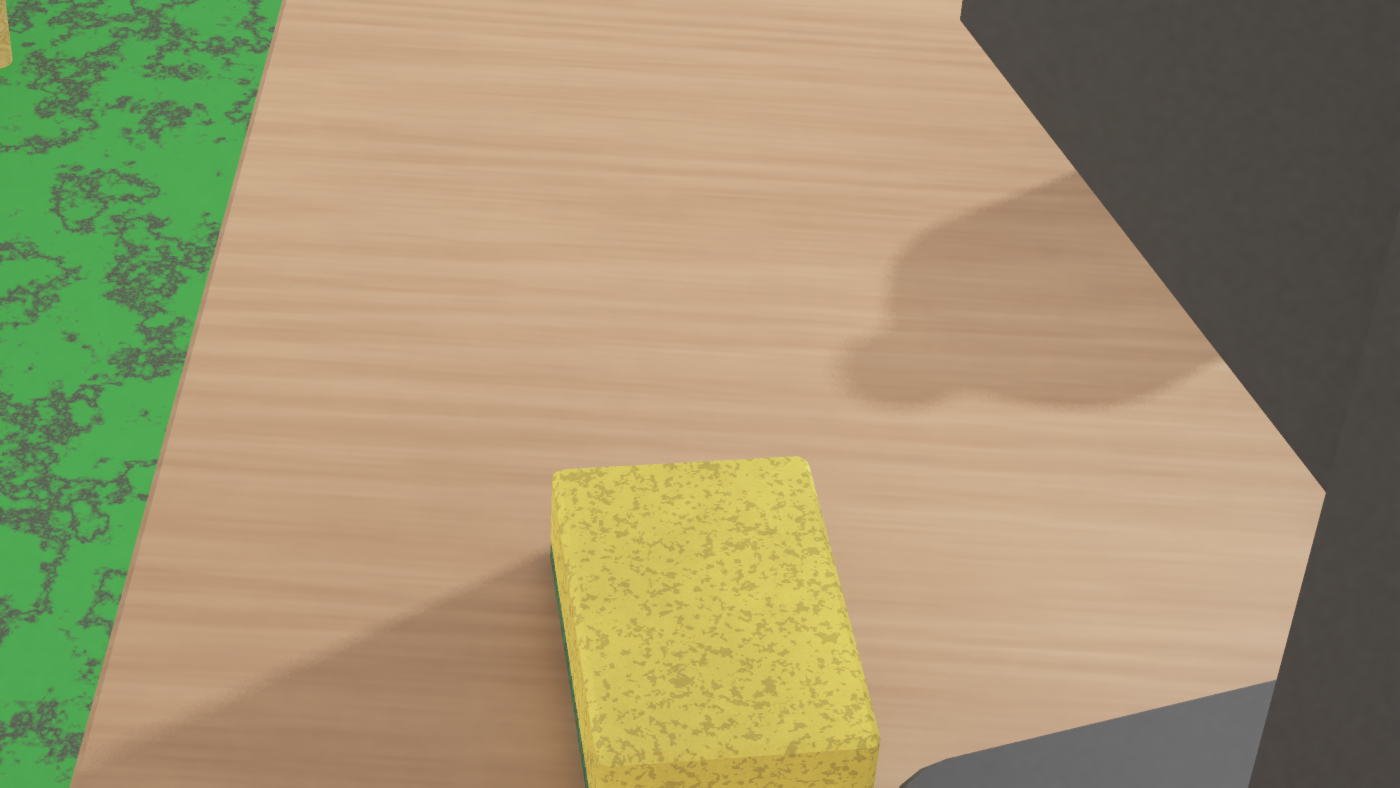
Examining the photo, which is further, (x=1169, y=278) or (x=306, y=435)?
(x=306, y=435)

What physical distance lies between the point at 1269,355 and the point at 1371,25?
0.305 ft

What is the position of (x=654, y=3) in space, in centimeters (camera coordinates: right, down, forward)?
(-1.6, -13.9, 100.3)

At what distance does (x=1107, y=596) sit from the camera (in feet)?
2.57

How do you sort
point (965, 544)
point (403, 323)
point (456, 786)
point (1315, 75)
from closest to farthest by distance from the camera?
point (1315, 75)
point (456, 786)
point (965, 544)
point (403, 323)

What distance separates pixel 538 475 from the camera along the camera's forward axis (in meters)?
0.81

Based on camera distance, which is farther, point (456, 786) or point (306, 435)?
point (306, 435)

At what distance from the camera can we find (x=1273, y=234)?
0.63 metres

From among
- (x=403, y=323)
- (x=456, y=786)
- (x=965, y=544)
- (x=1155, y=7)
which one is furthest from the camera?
(x=403, y=323)

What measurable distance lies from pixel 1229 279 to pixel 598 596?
0.18m

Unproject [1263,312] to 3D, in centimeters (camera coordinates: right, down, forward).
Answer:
(12.7, -1.8, 63.7)

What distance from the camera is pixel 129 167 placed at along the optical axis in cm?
235.8

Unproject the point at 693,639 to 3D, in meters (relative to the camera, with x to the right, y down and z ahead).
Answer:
(-0.002, 0.062, 0.716)

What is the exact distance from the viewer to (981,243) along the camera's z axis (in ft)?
2.97

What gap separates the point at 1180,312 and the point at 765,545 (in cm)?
20.3

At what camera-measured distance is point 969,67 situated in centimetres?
98.3

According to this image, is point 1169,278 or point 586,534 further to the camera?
point 586,534

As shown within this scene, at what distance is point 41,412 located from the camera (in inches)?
83.27

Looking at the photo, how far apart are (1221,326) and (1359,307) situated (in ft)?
0.20

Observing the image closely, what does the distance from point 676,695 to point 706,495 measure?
0.07 meters

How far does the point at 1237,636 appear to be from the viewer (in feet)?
2.54

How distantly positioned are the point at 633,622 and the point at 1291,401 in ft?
0.60

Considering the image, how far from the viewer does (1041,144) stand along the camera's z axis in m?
0.95
